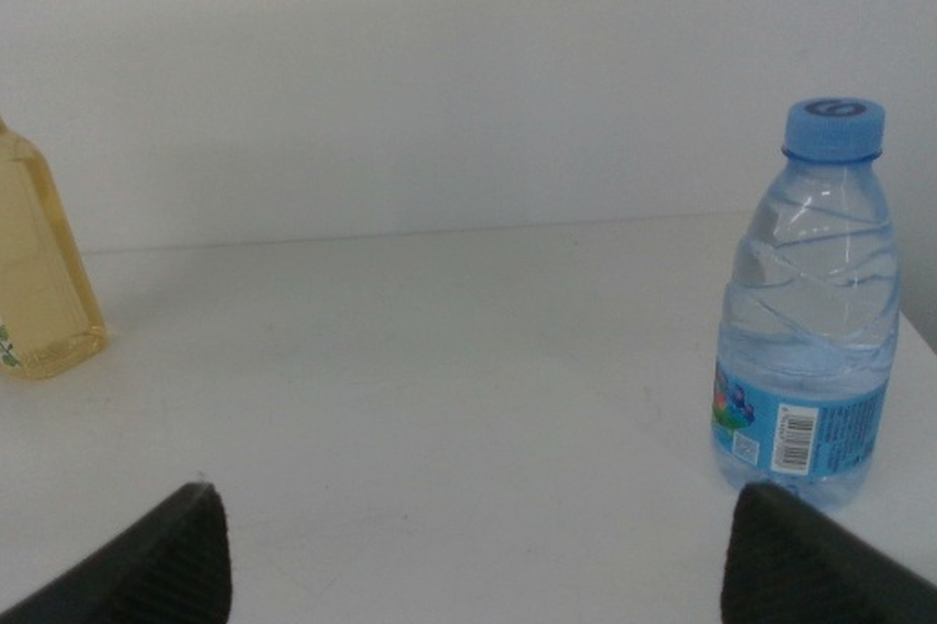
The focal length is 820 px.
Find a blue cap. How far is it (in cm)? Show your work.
Pixel: (836, 126)
Edges: (833, 98), (833, 162)
Size in the image = 162 - 98 = 64 px
True size ~ 2.3 cm
Distance = focal length * true size / size in the image = 820 * 2.3 / 64 = 29.5 cm
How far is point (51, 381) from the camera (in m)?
0.50
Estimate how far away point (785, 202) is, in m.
0.29
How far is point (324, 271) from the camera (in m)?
0.60
